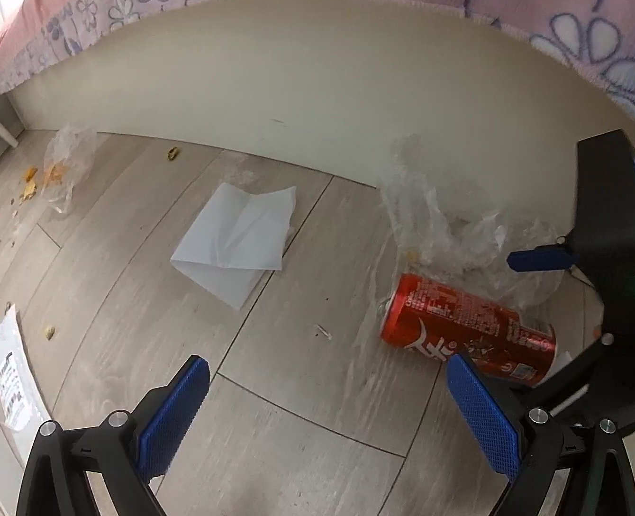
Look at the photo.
(1) Point (509,325): more than 40 cm from the lens or not? Reply YES or NO.
Solution: NO
(2) Of the grey wood-grain floor @ (311,440) and point (457,223), which has the smaller depth?
Solution: The grey wood-grain floor @ (311,440)
(3) Which of these is closer to the viewer: point (177,430) or point (429,385)?
Solution: Point (177,430)
(4) I want to know how far point (351,267) is from the camera.
Solution: 25.0 cm
